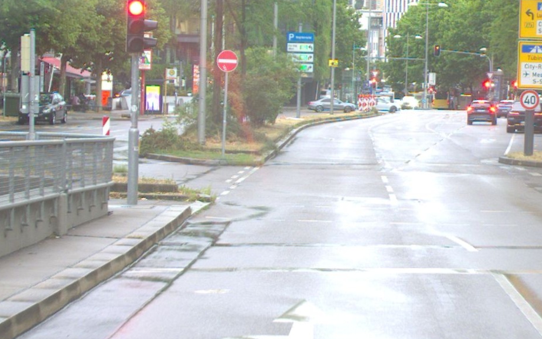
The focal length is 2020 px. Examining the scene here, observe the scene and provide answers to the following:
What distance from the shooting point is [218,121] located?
62576 mm

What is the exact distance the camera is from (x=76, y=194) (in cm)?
2354

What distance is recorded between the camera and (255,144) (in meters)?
60.1

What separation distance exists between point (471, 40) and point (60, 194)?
3827cm

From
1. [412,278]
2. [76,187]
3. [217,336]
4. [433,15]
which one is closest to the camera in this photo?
[217,336]

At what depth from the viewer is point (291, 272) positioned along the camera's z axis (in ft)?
66.2

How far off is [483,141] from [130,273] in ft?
131

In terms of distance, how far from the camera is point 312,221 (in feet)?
94.4

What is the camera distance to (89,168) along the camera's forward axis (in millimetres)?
24419

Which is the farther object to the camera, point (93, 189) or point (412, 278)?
point (93, 189)

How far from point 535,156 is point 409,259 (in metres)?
36.0

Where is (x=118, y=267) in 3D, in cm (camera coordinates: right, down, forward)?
(-150, 96, 1995)

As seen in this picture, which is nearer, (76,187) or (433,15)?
(76,187)

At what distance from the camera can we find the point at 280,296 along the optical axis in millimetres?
17510

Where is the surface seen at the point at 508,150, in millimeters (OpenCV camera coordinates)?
(7035, -566, 59475)

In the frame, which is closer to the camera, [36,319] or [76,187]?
[36,319]

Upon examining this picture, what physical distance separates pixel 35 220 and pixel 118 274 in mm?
1702

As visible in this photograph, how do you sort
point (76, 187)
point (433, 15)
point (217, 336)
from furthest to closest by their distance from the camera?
1. point (433, 15)
2. point (76, 187)
3. point (217, 336)

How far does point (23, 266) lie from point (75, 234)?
4.97 metres

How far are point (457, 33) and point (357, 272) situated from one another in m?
39.5

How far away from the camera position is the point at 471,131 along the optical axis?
59532mm

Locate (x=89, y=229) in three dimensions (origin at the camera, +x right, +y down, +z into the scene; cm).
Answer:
(-215, 71, 2421)

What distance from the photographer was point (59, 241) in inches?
882
